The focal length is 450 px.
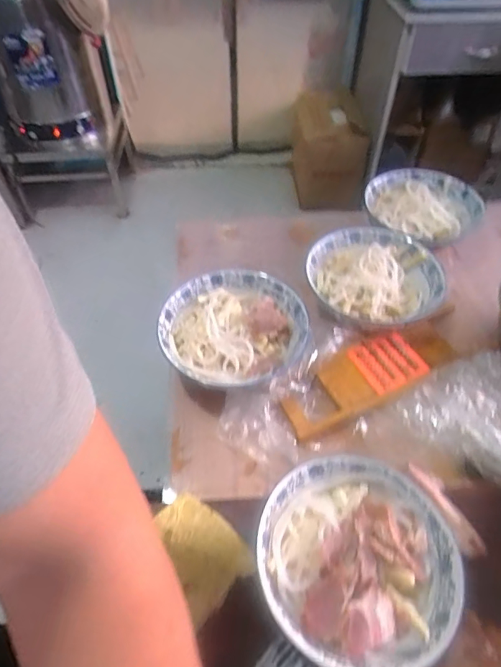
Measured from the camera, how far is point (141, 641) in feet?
0.736

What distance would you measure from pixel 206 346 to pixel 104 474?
399 millimetres

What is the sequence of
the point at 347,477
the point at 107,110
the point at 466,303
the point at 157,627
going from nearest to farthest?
the point at 157,627 → the point at 347,477 → the point at 466,303 → the point at 107,110

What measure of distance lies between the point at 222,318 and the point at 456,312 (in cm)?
40.0

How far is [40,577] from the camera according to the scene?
0.217m

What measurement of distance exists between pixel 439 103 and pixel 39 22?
1.696 meters

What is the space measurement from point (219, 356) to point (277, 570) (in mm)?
300

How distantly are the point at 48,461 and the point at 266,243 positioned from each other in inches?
30.74

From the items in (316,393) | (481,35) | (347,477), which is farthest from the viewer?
(481,35)

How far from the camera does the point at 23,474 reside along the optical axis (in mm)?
187

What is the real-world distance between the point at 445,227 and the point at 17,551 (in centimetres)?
81.6

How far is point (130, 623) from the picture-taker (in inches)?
8.76

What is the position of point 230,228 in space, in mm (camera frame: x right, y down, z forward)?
(-43, -229, 976)

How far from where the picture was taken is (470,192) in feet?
2.857

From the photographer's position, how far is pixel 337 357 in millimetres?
657

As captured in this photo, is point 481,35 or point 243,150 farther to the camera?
point 243,150

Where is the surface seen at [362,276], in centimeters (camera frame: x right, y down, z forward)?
(17.7, -9.0, 70.9)

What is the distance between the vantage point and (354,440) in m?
0.603

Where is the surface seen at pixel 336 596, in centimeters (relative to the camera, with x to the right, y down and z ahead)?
(7.4, 22.7, 38.5)

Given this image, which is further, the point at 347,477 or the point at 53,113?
the point at 53,113

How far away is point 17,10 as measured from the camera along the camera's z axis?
174.7 centimetres

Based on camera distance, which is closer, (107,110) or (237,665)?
(237,665)

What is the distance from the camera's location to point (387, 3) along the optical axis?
164.8 centimetres
